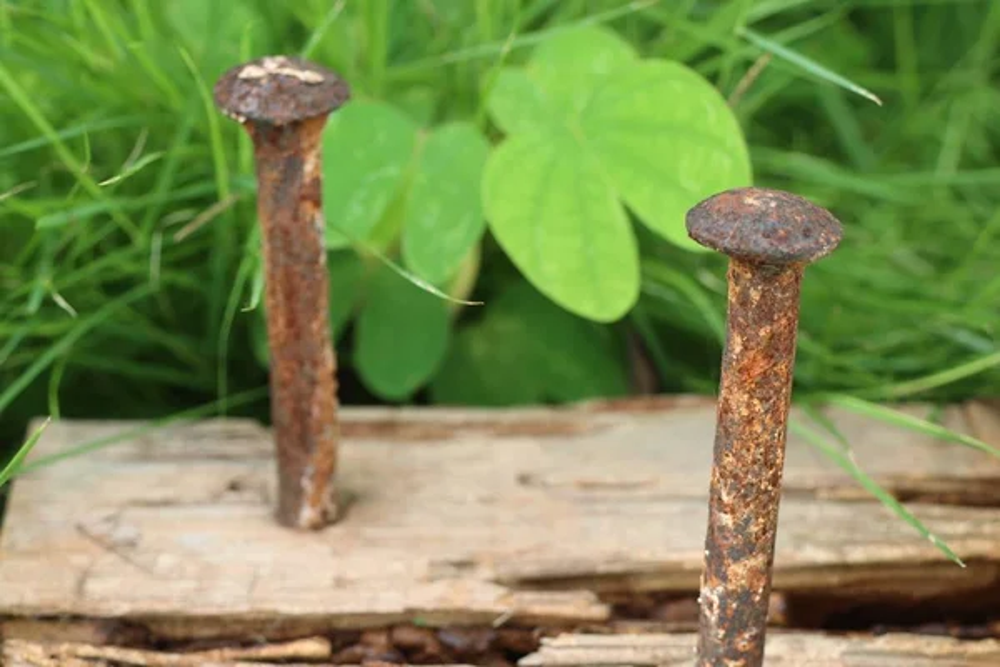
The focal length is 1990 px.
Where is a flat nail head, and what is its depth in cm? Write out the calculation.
Location: (764, 227)
Endpoints: (687, 217), (840, 235)
Span in the image = sqrt((840 - 687)**2 + (235 - 217)**2) = 154 px
Physical span ~ 2.0 cm
Distance from the camera = focal length * physical span / span in the image = 1990 * 2.0 / 154 = 25.8 cm
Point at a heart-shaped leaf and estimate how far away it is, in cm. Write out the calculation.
Location: (602, 164)
Endpoints: (539, 287), (655, 60)
Span in the image = sqrt((655 - 539)**2 + (287 - 60)**2) = 255 px
Physical span ~ 4.3 cm
Distance from the camera = focal length * physical span / span in the image = 1990 * 4.3 / 255 = 33.6 cm
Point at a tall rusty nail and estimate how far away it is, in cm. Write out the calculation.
Location: (292, 270)
Endpoints: (279, 57), (312, 527)
Span in the image = sqrt((312 - 279)**2 + (527 - 57)**2) = 471 px
Physical span ~ 7.3 cm
Distance from the camera = focal length * physical span / span in the image = 1990 * 7.3 / 471 = 30.8 cm
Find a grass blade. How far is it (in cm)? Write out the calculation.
Location: (147, 427)
Endpoints: (14, 474), (267, 391)
Span in the image = sqrt((267 - 14)**2 + (474 - 391)**2) = 266 px
Physical span ~ 5.0 cm
Distance from the camera = focal length * physical span / span in the image = 1990 * 5.0 / 266 = 37.4 cm
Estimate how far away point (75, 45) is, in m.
0.356
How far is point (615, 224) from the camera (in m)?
0.334
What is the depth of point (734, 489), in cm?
27.7
